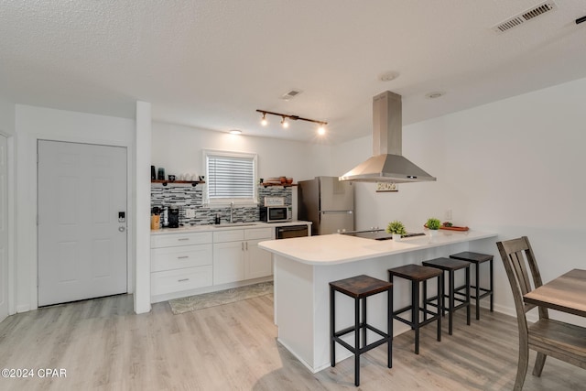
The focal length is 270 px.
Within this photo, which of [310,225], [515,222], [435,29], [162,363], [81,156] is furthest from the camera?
[310,225]

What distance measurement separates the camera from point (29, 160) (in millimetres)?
3230

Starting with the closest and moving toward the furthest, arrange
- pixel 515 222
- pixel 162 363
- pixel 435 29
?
pixel 435 29, pixel 162 363, pixel 515 222

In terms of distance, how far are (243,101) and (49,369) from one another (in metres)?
2.91

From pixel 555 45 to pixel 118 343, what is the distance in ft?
14.1

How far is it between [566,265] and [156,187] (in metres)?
4.92

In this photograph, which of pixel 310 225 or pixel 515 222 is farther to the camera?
pixel 310 225

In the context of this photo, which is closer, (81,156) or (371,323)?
(371,323)

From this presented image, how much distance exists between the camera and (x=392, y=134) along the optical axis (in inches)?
111

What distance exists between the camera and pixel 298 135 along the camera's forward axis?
15.4ft

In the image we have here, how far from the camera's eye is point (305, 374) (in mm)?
2031

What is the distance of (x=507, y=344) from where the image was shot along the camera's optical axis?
237 centimetres

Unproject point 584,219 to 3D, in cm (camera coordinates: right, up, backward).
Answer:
(273, -22, -252)

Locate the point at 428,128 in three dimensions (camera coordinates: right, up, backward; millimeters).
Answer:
(1914, 941, -3791)

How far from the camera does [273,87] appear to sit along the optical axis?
268 centimetres

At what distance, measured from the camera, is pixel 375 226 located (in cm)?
460

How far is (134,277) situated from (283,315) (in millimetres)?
2494

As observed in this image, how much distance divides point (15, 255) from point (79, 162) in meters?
1.26

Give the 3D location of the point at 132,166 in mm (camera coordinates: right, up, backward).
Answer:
(-2252, 411, -3773)

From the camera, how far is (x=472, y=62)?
221cm

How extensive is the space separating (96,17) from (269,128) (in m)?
2.73

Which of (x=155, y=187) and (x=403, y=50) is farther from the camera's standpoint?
(x=155, y=187)

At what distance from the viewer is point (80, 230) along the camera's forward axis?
348 cm
